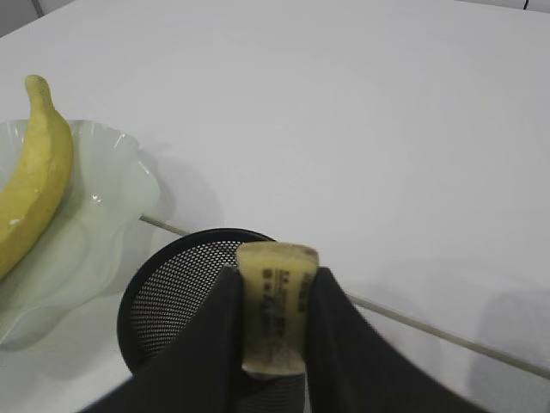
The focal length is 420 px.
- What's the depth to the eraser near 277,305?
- 10.6cm
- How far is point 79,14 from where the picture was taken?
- 69.4cm
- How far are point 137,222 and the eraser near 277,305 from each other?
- 26.6cm
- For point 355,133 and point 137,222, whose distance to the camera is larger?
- Point 355,133
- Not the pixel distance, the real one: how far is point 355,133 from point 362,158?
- 3.9cm
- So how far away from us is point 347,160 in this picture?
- 39.9cm
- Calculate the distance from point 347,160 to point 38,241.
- 27.4cm
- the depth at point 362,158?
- 40.0cm
